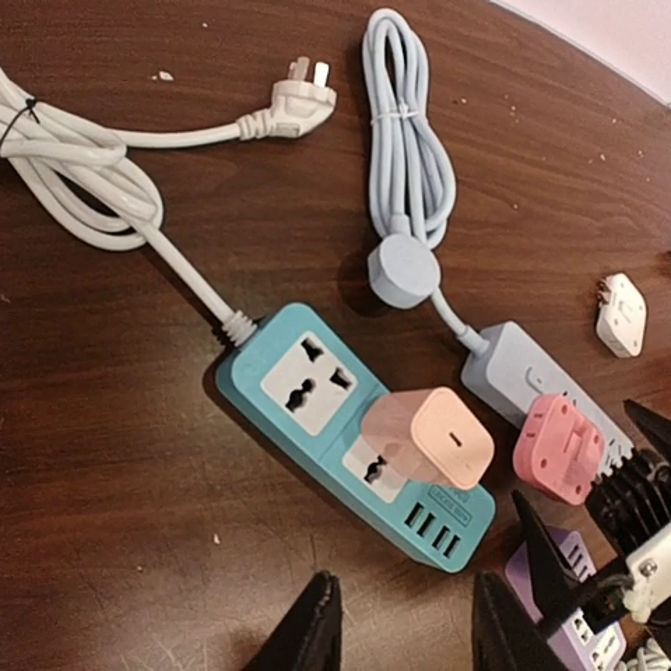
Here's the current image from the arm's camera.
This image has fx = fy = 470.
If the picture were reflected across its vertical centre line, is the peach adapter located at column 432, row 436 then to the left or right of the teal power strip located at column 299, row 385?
left

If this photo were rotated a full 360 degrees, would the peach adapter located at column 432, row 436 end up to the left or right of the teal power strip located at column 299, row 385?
right

